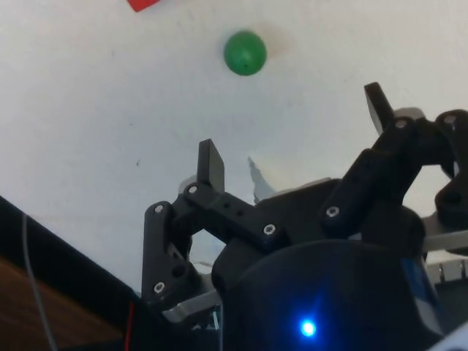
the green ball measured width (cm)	4.3
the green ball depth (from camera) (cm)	44.2
